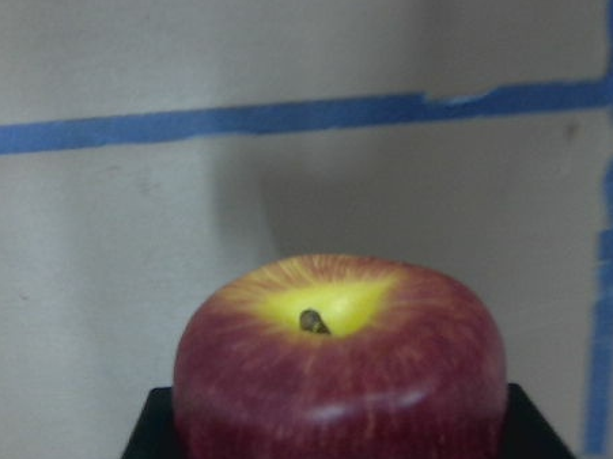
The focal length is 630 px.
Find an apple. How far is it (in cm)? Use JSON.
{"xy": [341, 378], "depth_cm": 12.3}
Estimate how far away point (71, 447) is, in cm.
24.7
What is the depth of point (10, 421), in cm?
24.5
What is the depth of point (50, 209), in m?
0.22
